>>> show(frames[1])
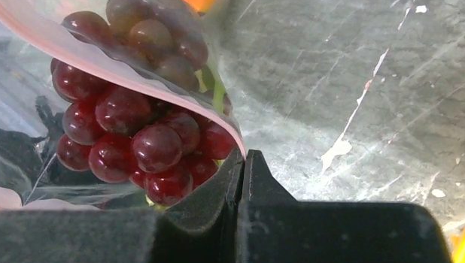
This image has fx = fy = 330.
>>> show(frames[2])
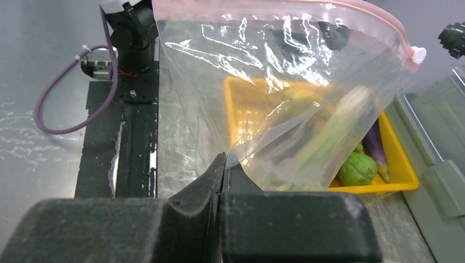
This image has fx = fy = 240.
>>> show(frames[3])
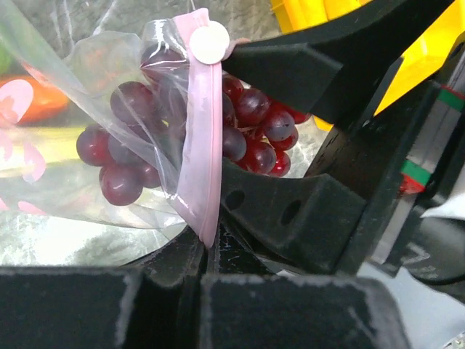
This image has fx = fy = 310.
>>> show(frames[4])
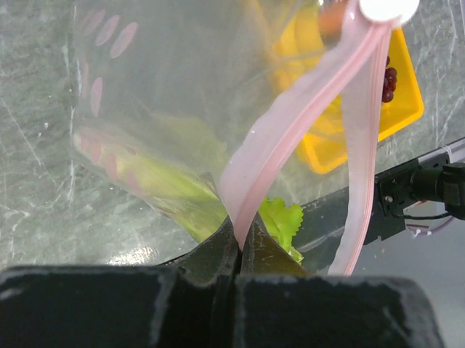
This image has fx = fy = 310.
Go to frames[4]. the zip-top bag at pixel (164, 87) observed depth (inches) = 17
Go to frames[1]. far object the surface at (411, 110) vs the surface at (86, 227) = surface at (411, 110)
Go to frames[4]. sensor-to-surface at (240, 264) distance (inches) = 3
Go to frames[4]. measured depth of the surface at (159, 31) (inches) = 16
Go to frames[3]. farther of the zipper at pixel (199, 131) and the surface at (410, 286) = surface at (410, 286)
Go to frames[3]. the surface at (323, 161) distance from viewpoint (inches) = 6
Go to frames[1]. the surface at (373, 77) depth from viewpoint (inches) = 10
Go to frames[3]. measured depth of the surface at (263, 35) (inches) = 16
